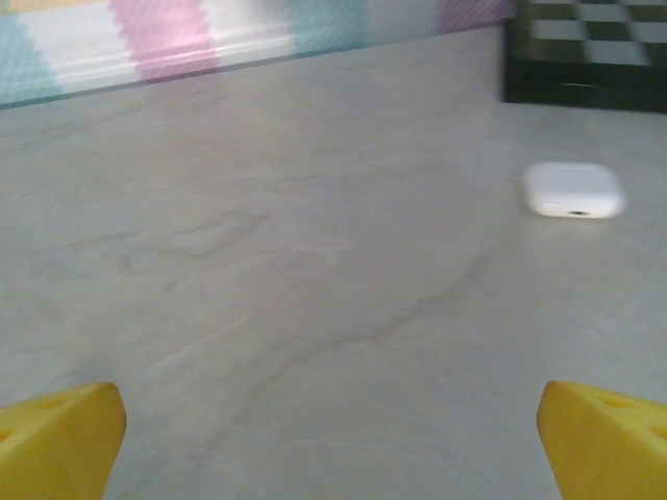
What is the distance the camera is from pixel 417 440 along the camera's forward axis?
19.6 cm

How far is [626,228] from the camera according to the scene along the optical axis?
269mm

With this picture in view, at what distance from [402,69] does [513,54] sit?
11.3 centimetres

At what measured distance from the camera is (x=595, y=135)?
33.3cm

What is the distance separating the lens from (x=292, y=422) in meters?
0.206

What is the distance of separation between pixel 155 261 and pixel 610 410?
0.268 metres

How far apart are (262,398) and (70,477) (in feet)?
0.460

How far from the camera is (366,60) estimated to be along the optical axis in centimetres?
44.4

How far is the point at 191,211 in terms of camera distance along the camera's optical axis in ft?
1.020

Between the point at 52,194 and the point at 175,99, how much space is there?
155 mm

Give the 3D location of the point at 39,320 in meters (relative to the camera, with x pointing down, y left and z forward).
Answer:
(0.044, 0.183, 0.257)

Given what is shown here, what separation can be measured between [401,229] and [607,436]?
21.4cm

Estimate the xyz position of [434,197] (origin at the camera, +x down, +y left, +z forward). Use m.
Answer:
(-0.040, -0.078, 0.302)

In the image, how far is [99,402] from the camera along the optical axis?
0.301 feet

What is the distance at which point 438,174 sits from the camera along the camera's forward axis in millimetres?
317

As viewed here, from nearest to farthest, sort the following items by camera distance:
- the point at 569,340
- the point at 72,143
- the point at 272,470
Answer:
1. the point at 272,470
2. the point at 569,340
3. the point at 72,143

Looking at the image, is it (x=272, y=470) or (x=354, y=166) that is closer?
(x=272, y=470)

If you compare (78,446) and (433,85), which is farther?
(433,85)

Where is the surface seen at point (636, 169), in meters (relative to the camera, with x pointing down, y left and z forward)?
(-0.062, -0.232, 0.304)

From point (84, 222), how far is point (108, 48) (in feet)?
0.765

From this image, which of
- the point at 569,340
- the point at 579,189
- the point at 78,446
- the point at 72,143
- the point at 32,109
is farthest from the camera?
the point at 32,109

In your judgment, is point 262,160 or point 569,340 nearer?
point 569,340

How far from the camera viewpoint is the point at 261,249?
28.1cm
